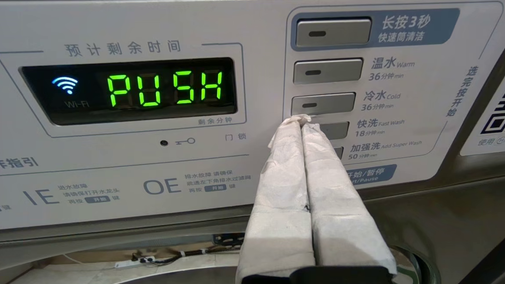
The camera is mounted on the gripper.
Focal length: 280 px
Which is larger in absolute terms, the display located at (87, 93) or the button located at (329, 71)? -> the display
